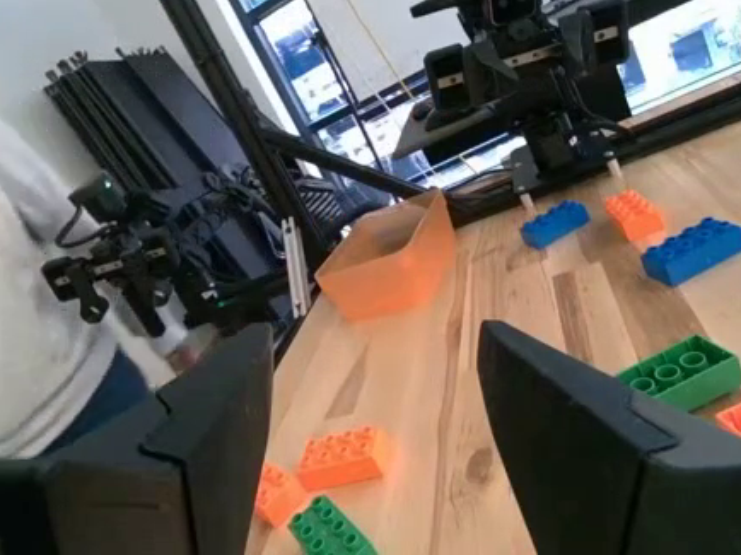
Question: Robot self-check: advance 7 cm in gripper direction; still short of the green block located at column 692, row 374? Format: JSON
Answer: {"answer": true}

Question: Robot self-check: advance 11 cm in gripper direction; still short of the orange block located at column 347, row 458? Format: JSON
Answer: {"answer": true}

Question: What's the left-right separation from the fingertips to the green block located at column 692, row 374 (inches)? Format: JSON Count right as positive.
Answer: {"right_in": 7.6}

